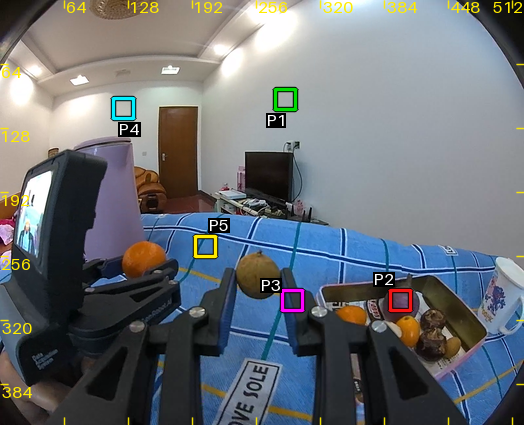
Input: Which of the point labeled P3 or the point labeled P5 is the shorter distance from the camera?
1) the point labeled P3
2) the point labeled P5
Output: 1
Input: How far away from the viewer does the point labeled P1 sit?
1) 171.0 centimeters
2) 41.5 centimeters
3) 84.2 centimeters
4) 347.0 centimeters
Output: 1
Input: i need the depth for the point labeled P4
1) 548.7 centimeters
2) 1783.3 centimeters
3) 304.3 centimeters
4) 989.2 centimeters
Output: 3
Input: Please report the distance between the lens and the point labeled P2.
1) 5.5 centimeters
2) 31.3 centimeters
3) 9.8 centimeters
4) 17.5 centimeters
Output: 4
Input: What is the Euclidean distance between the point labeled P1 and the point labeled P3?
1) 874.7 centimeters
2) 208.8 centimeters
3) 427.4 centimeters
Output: 2
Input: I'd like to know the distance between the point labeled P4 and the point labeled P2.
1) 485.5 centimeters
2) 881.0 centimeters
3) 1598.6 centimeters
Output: 1
